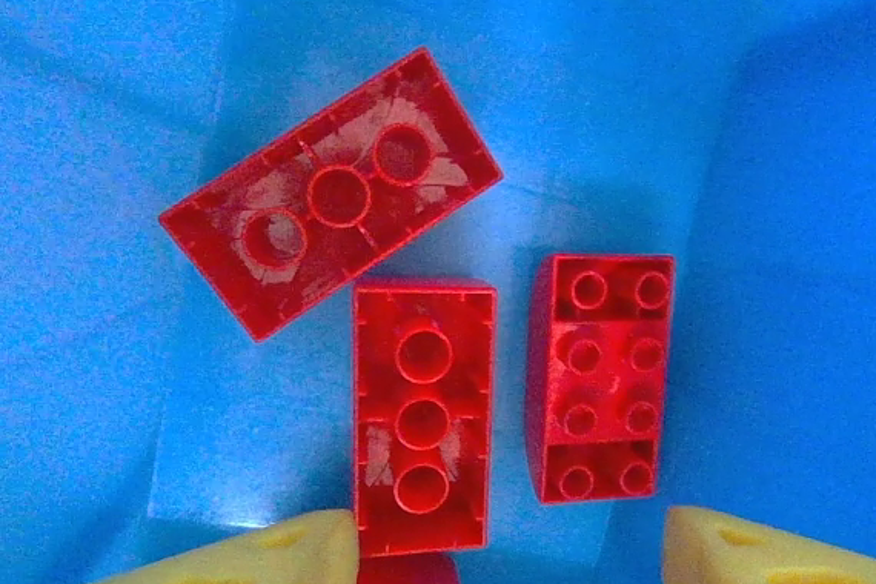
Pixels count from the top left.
(1) how big is the red lego located at (354, 183) lengthwise
Reply in plain English.
Solution: around 6.4 centimeters
(2) How wide is the red lego located at (354, 183) from the gripper's point of view? Reply in plain English.
Solution: Close to 3.2 centimeters.
(3) If I'm looking through this camera, how far away is the red lego located at (354, 183)? Reply in plain English.
Solution: Roughly 12.9 centimeters.
